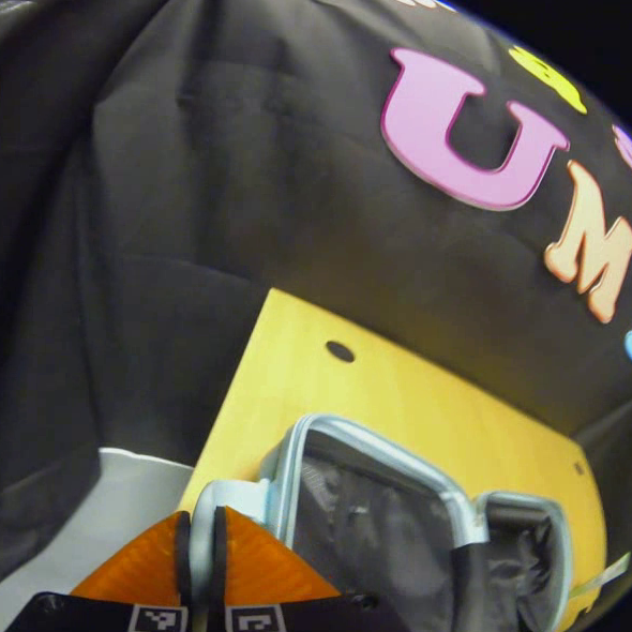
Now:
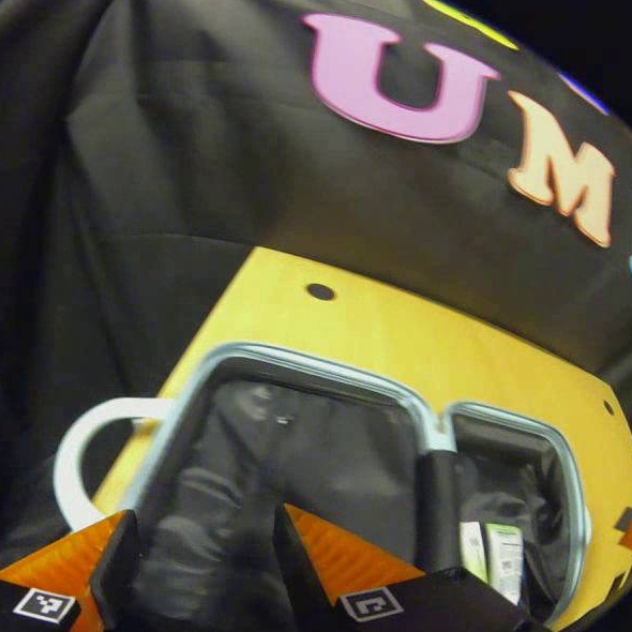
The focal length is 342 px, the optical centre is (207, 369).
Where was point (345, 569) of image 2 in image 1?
on the gripper
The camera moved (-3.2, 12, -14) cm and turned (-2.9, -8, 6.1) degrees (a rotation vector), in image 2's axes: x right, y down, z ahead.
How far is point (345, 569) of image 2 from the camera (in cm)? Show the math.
Same point in image 1: it moves with the camera, so can't triangulate
Depth by eye ≈ 8.4 cm
